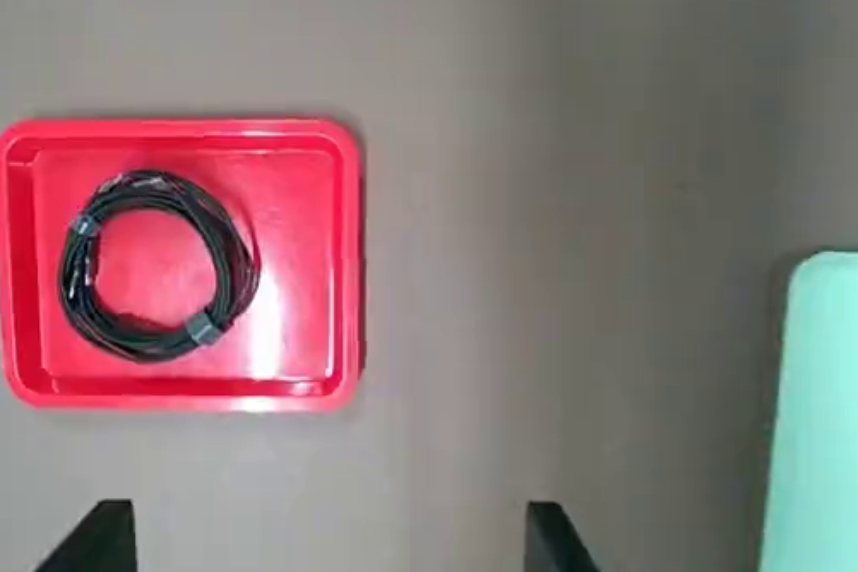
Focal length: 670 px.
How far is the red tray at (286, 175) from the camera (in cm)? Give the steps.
Real size ≈ 26.1 cm
Opposite edges: (178, 122), (178, 406)
Size in the image = 406 - 122 = 284 px
Depth = focal length * real size / size in the image = 670 * 26.1 / 284 = 61.6 cm
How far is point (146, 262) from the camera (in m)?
0.633
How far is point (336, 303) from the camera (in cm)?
62.9
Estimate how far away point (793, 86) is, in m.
0.599
